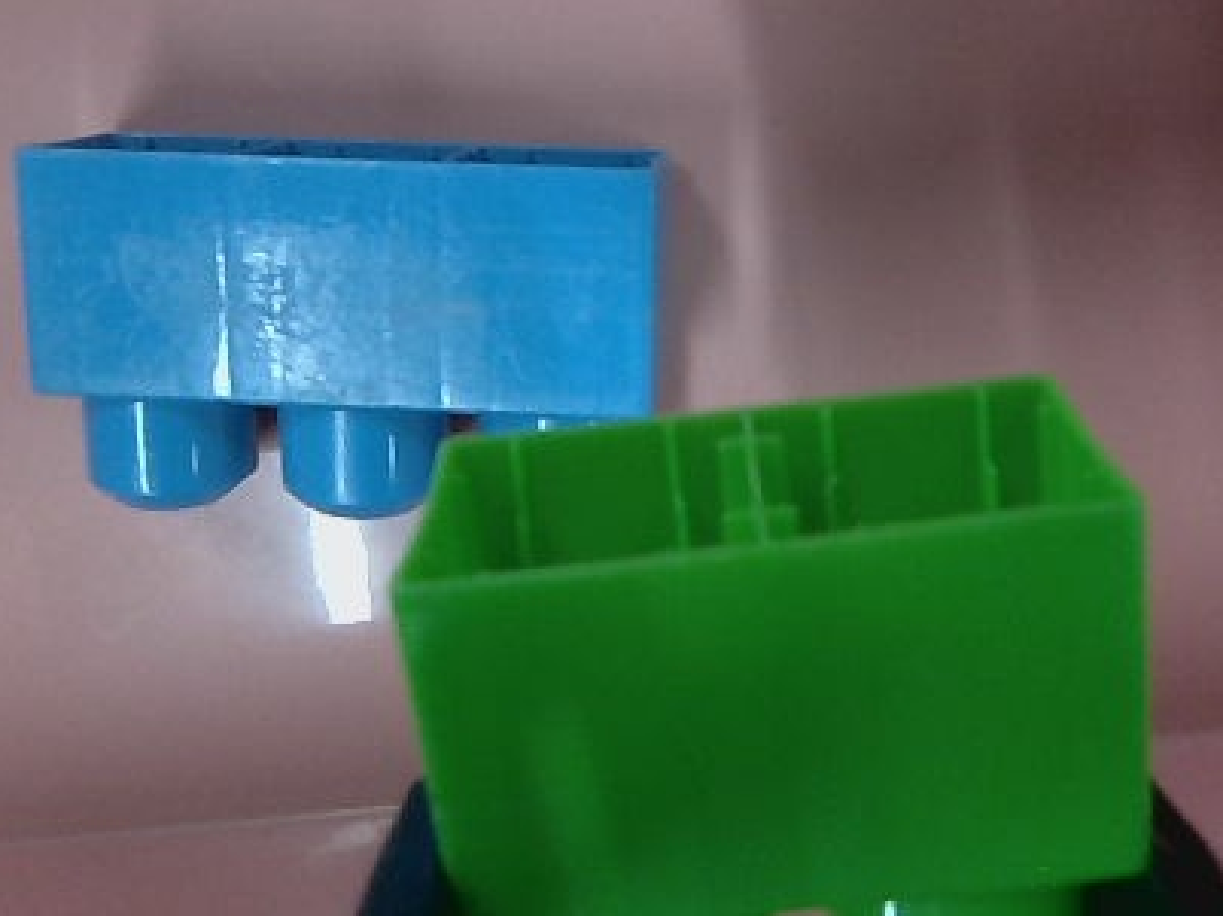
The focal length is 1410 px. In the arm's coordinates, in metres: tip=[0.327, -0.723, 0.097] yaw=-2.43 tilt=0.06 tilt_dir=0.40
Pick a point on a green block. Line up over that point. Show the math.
Green block: pixel (749, 664)
Spot straight below the gripper: (776, 841)
Error right in the image: about -0.002 m
Error up in the image: about 0.035 m
Image right, in the arm's axes = (cos(yaw), sin(yaw)) = (cos(-2.43), sin(-2.43)) = (-0.757, -0.653)
Image up, in the arm's axes = (-sin(yaw), cos(yaw)) = (0.653, -0.757)
Move = error right * image right + error up * image up = -0.002 * (-0.757, -0.653) + 0.035 * (0.653, -0.757) = (0.024, -0.025) m
Target = tip + move = (0.327, -0.723) + (0.024, -0.025) = (0.351, -0.748) m
Distance to move = sqrt(0.024^2 + (-0.025)^2) = 0.035 m
Lined up before the move (within 0.02 m)? 0.035 >= 0.02, so no
